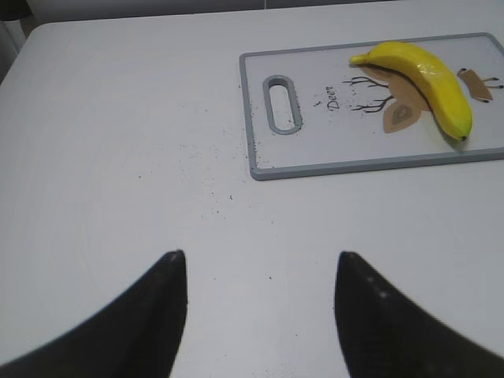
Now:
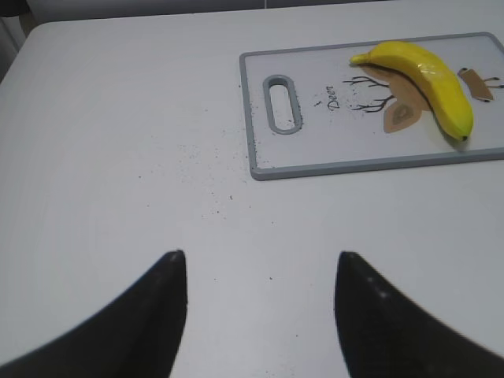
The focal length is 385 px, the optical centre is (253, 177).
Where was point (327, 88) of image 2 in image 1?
[327, 88]
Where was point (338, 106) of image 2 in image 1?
[337, 106]
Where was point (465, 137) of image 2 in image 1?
[465, 137]
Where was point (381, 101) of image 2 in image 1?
[381, 101]
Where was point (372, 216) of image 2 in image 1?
[371, 216]
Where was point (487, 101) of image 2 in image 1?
[487, 101]
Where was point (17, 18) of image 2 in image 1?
[18, 21]
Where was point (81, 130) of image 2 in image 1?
[81, 130]
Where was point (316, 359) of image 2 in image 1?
[316, 359]
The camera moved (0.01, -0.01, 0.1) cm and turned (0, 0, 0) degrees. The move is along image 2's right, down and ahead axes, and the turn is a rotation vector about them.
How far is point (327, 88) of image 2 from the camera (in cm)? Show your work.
Same point in image 1: (327, 88)
Lens distortion: small
With the camera's turn undone = (327, 88) rotated by (0, 0, 0) degrees = (327, 88)
Parallax in x = 327 - 327 = 0 px, too small to triangulate
Depth by eye ~ 49.9 cm
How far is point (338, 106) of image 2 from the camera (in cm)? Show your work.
Same point in image 1: (337, 106)
Lens distortion: small
With the camera's turn undone = (337, 106) rotated by (0, 0, 0) degrees = (337, 106)
Parallax in x = 337 - 338 = -1 px, too small to triangulate
Depth by eye ~ 47.6 cm
